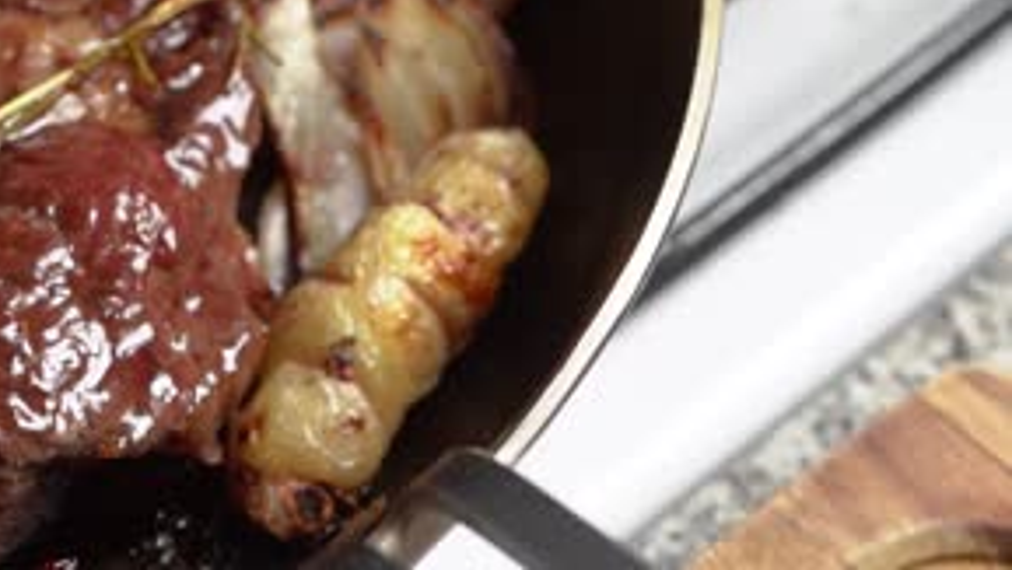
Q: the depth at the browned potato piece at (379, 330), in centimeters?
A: 40.8 cm
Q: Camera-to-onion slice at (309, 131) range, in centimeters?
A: 44.0 cm
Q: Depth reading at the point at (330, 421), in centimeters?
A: 39.9 cm
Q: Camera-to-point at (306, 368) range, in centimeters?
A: 40.5 cm
